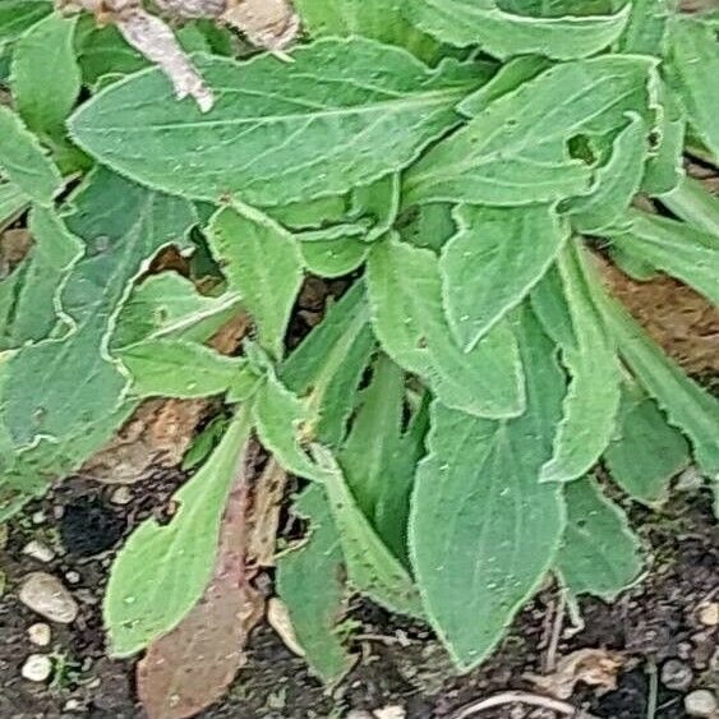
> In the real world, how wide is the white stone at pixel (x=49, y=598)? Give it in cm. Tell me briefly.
It's about 0.9cm across.
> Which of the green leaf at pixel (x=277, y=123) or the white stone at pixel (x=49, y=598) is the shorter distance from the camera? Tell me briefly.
The green leaf is nearer.
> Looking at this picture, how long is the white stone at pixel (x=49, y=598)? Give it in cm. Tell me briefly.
Approximately 1.6cm.
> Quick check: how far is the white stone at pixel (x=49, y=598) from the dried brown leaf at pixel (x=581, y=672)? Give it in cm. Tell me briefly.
Roughly 13.2cm in a straight line.
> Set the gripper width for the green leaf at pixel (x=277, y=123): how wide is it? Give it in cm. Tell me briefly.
Best guess: 2.9cm.
